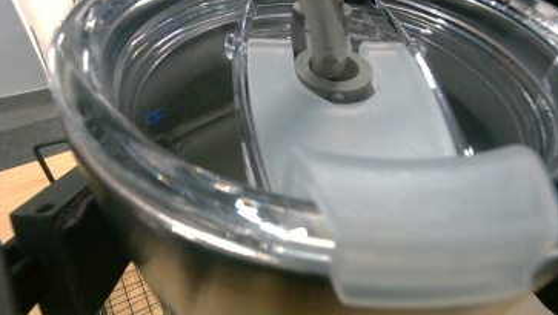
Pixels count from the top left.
measured distance the point at (26, 154) to the point at (6, 36) (m):
0.5
distance camera to the point at (11, 157) (m):
1.3
depth reading for the point at (6, 36) (m):
1.3
